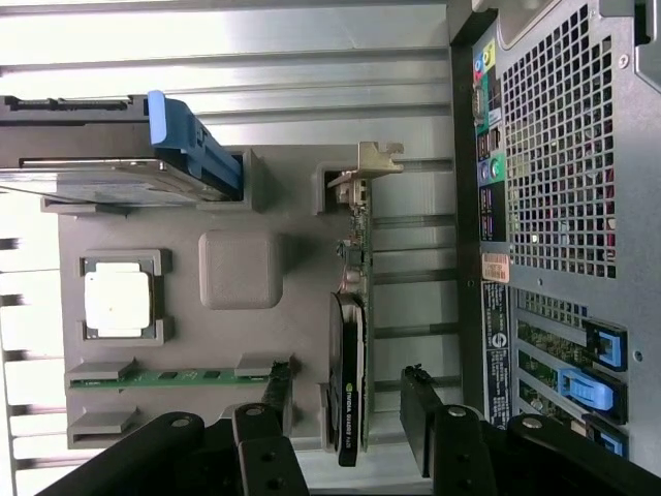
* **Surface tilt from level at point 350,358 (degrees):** 9 deg
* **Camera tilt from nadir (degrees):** 2 deg
